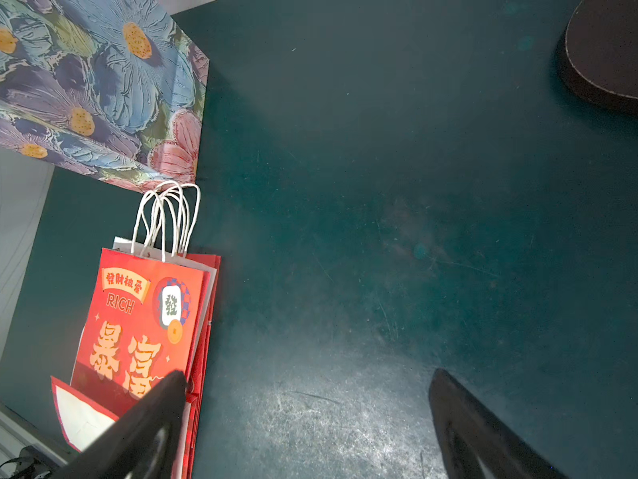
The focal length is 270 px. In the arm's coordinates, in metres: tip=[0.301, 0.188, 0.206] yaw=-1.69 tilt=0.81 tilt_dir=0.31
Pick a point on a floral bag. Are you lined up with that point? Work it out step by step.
Floral bag: pixel (77, 83)
Spot straight below the gripper: (383, 338)
Error right in the image ≈ -0.267 m
Error up in the image ≈ 0.232 m
Image right, in the arm's axes = (cos(yaw), sin(yaw)) = (cos(-1.69), sin(-1.69)) = (-0.119, -0.993)
Image up, in the arm's axes = (-sin(yaw), cos(yaw)) = (0.993, -0.119)
Move = error right × image right + error up × image up = -0.267 × (-0.119, -0.993) + 0.232 × (0.993, -0.119) = (0.262, 0.238) m
Target = tip + move = (0.301, 0.188) + (0.262, 0.238) = (0.563, 0.426) m
Distance to move = √(0.262² + 0.238²) = 0.354 m
Lined up (within 0.02 m)? 0.354 ≥ 0.02, so no
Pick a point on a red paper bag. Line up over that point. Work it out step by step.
Red paper bag: pixel (144, 324)
Spot straight below the gripper: (383, 338)
Error right in the image ≈ -0.295 m
Error up in the image ≈ 0.006 m
Image right, in the arm's axes = (cos(yaw), sin(yaw)) = (cos(-1.69), sin(-1.69)) = (-0.119, -0.993)
Image up, in the arm's axes = (-sin(yaw), cos(yaw)) = (0.993, -0.119)
Move = error right × image right + error up × image up = -0.295 × (-0.119, -0.993) + 0.006 × (0.993, -0.119) = (0.041, 0.292) m
Target = tip + move = (0.301, 0.188) + (0.041, 0.292) = (0.342, 0.480) m
Distance to move = √(0.041² + 0.292²) = 0.295 m
Already lined up (within 0.02 m)? 0.295 ≥ 0.02, so no
